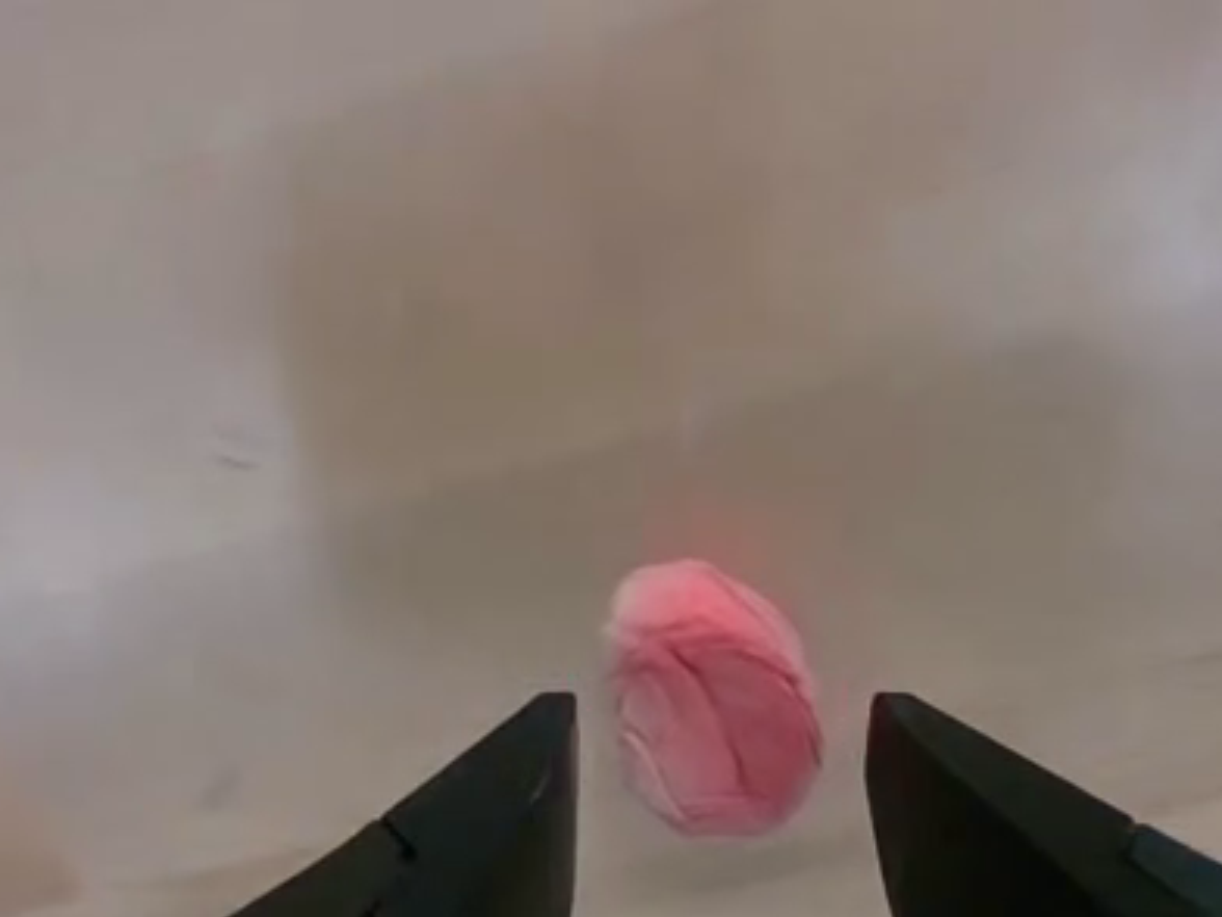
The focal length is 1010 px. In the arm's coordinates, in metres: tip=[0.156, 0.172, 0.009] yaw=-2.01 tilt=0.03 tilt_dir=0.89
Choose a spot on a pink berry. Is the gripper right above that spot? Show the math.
Pink berry: at (712, 693)
Where the gripper would land: (740, 733)
Gap right in the picture ~ -0.003 m
Gap up in the picture ~ 0.005 m
Picture right, in the arm's axes = (cos(yaw), sin(yaw)) = (cos(-2.01), sin(-2.01)) = (-0.425, -0.905)
Picture up, in the arm's axes = (-sin(yaw), cos(yaw)) = (0.905, -0.425)
Move = gap right * picture right + gap up * picture up = -0.003 * (-0.425, -0.905) + 0.005 * (0.905, -0.425) = (0.006, 0.001) m
Target = tip + move = (0.156, 0.172) + (0.006, 0.001) = (0.162, 0.173) m
Length of the move = sqrt(0.006**2 + 0.001**2) = 0.006 m
Lined up (within 0.02 m)? 0.006 < 0.02, so yes
